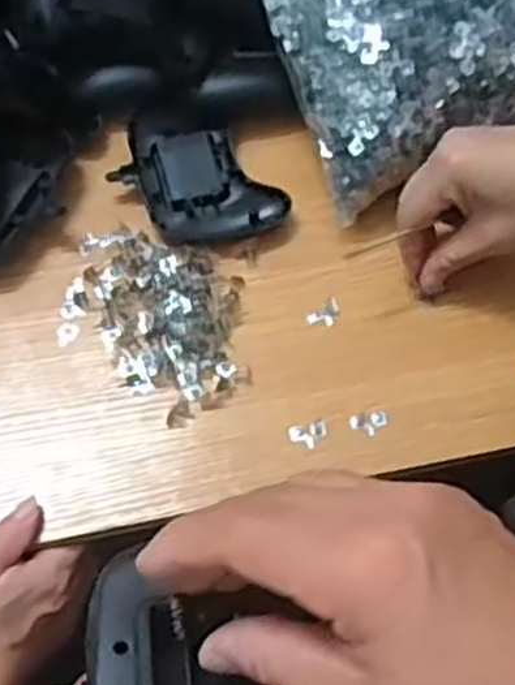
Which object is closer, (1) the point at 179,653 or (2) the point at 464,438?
(1) the point at 179,653

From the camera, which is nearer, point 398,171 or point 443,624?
point 443,624

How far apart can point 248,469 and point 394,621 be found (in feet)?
1.080

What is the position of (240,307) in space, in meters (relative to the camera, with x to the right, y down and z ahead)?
(-0.010, -0.021, 0.592)

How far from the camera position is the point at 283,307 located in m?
0.592

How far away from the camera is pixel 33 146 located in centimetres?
64.0

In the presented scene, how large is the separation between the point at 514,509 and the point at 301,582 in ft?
0.948

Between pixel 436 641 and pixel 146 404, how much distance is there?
36.7 cm

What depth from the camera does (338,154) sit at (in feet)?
1.953

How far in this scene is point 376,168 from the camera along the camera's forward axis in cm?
58.8

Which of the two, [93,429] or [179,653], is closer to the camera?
[179,653]

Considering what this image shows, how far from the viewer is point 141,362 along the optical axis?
1.890 feet

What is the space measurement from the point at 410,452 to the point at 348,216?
160 millimetres

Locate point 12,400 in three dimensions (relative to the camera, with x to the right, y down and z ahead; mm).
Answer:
(-150, 36, 568)

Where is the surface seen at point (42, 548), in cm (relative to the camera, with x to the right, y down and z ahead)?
(-12.3, 11.9, 52.7)

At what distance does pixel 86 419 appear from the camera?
0.560 meters

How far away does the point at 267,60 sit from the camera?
638 millimetres

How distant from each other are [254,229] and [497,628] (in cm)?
42.9

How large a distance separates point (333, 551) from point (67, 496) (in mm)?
345

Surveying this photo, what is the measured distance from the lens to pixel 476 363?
577 mm

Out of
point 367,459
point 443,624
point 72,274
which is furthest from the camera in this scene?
point 72,274

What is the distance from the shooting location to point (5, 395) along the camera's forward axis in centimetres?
57.0

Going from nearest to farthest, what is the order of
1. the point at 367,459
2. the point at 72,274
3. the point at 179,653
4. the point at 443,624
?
1. the point at 443,624
2. the point at 179,653
3. the point at 367,459
4. the point at 72,274
